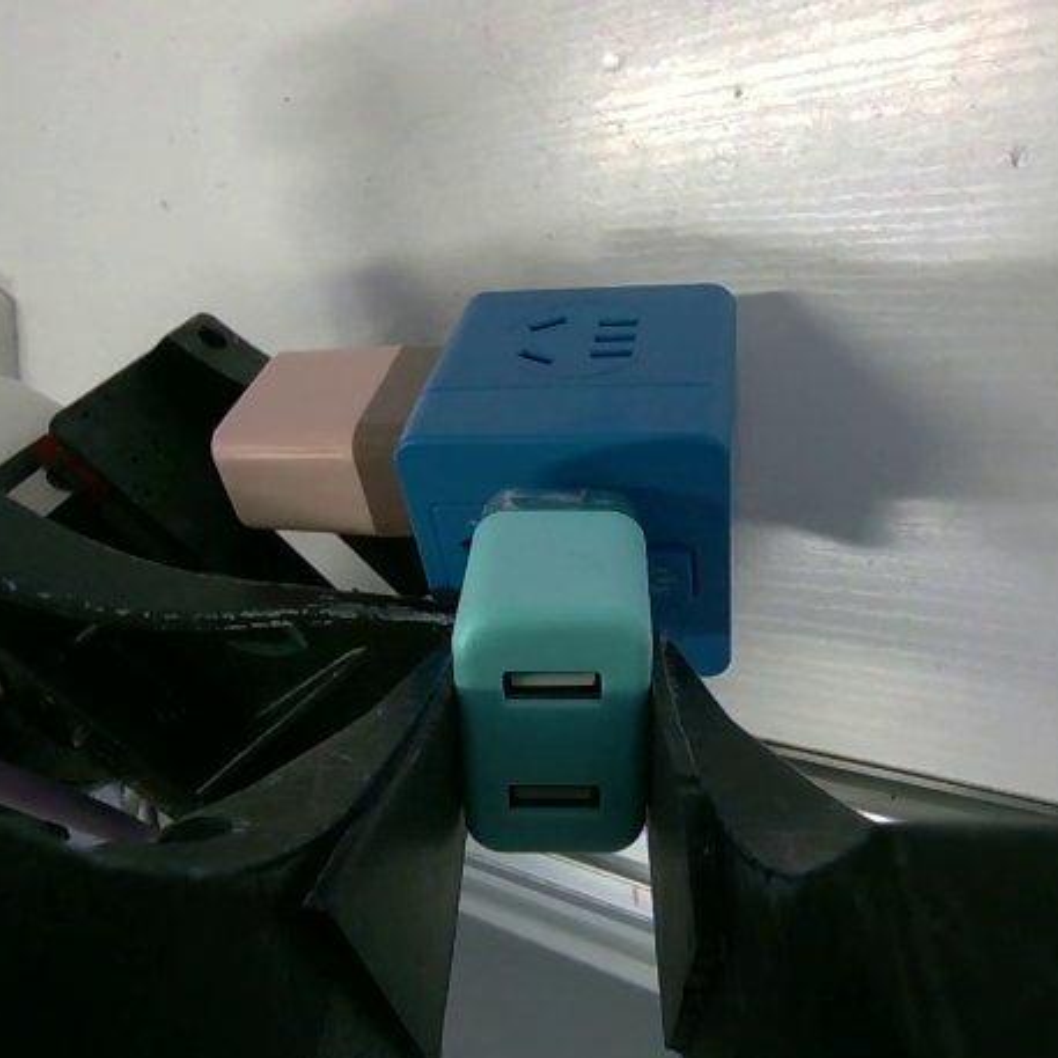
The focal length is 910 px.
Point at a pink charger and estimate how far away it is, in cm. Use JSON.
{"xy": [304, 445], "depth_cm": 18.2}
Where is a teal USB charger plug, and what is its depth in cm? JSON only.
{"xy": [552, 642], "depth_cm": 12.1}
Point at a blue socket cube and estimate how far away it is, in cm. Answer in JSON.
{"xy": [561, 387], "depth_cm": 16.5}
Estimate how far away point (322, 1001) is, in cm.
7.0
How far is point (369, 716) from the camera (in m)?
0.110
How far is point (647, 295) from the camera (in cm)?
19.1
